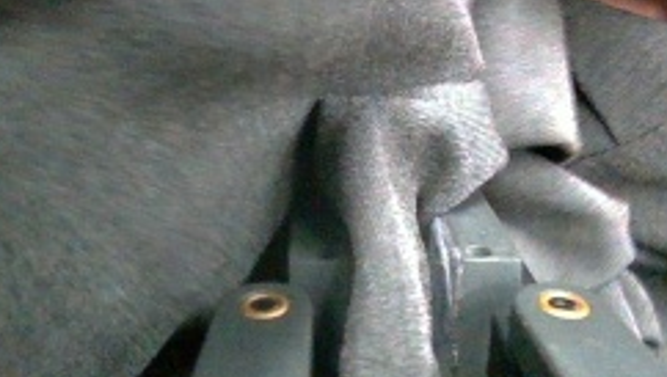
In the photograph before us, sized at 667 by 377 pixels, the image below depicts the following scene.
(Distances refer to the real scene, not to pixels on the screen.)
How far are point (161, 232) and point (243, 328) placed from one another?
0.072 feet

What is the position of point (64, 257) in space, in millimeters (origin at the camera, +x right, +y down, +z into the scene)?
(-37, 9, 81)

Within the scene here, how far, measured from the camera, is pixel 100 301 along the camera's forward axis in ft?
0.272

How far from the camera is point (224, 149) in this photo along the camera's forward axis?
0.086m

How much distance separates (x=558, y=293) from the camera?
0.249 feet

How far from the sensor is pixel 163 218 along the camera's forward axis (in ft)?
0.275

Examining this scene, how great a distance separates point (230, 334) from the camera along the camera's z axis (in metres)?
0.070

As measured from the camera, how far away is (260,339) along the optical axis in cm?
6.8

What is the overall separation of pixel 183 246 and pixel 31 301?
2.2 centimetres

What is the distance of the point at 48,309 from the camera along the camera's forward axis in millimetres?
82

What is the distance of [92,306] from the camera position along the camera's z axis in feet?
0.271

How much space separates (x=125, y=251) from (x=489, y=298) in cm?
5.0

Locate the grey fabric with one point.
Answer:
(81, 119)

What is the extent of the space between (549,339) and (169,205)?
52 millimetres

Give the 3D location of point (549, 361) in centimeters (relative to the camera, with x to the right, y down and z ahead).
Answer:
(2.3, 1.9, 6.6)
